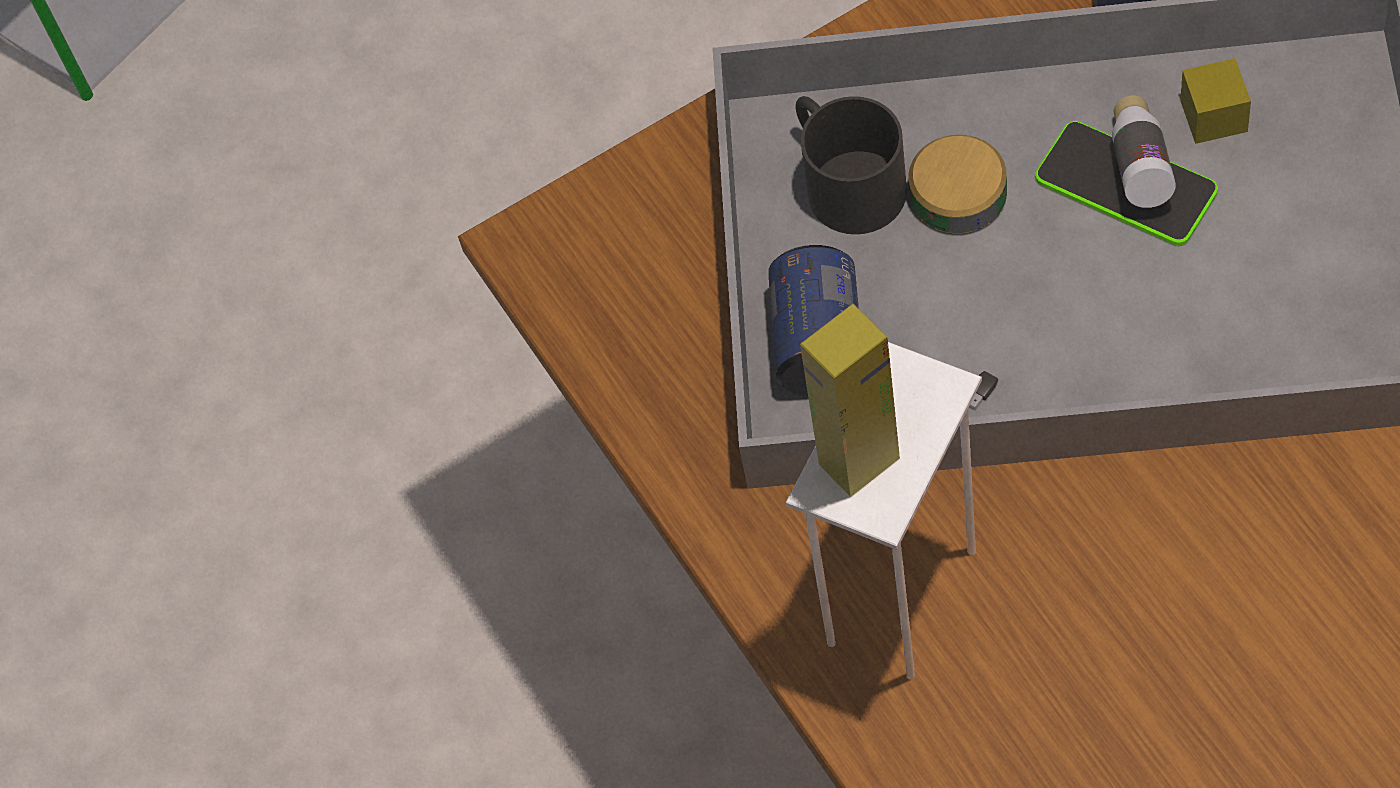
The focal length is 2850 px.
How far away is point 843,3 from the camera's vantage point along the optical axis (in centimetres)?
341.0

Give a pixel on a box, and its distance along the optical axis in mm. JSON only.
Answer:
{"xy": [851, 399], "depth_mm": 1946}

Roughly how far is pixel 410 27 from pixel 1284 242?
4.490ft

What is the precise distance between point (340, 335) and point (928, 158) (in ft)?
3.290

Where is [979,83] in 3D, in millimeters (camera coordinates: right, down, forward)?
(250, -278, 2552)

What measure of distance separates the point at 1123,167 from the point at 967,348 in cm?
20.4

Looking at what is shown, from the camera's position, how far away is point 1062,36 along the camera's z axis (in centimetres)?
251.5

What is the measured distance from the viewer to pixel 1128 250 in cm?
245.2

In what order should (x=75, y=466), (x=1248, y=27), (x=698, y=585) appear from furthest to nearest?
(x=75, y=466), (x=1248, y=27), (x=698, y=585)

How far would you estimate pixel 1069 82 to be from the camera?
2.542 meters

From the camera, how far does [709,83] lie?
132.88 inches

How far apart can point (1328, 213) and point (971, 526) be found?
445 millimetres

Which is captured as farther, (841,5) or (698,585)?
(841,5)

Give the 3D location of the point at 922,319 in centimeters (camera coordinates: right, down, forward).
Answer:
(19.1, -6.4, 244.2)

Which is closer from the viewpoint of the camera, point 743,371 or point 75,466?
point 743,371

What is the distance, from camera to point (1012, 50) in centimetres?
253.0

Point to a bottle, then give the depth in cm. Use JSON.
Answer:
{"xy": [1141, 154], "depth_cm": 242.0}

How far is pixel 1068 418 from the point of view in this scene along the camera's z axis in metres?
2.306

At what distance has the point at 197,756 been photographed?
9.934 feet
